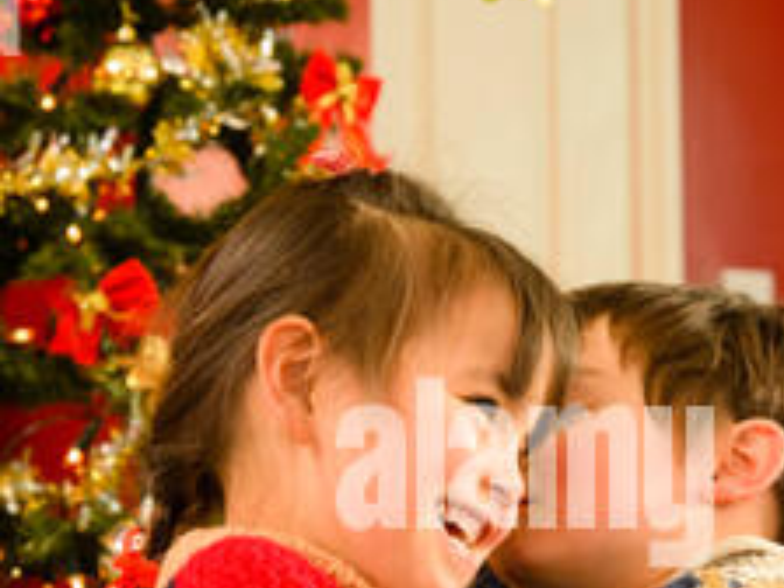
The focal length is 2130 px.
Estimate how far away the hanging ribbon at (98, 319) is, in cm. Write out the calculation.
Endpoints: (49, 349), (159, 290)
True span ≈ 14.5 cm
Apparent span = √((159 − 49)² + (349 − 290)²) = 125 px
Distance from the camera = focal length × true span / apparent span = 2130 × 14.5 / 125 = 247.1 cm
